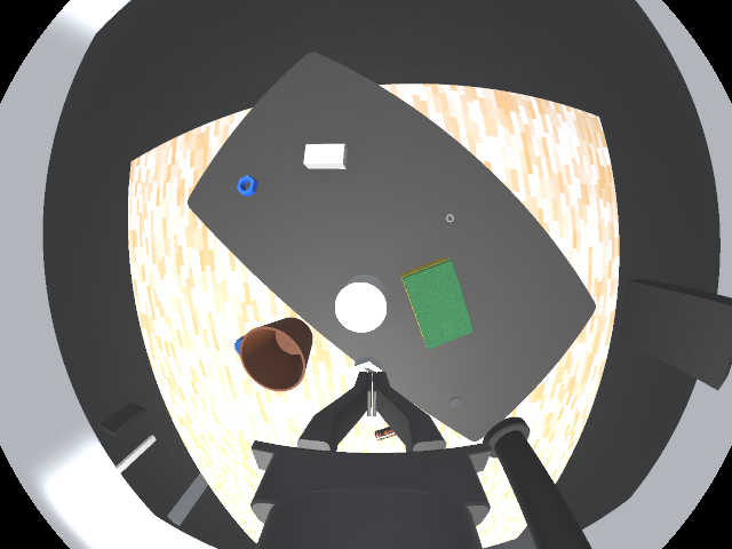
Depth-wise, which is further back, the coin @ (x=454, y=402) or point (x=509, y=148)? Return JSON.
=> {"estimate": "coin @ (x=454, y=402)"}
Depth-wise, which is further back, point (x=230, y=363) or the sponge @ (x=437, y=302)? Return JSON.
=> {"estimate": "point (x=230, y=363)"}
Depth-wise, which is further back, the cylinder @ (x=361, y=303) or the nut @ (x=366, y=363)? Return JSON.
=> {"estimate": "nut"}
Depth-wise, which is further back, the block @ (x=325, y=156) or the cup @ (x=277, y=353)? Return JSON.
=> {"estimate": "cup"}
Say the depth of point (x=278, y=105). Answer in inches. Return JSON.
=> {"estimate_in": 11.9}
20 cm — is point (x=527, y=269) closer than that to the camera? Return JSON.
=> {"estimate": false}
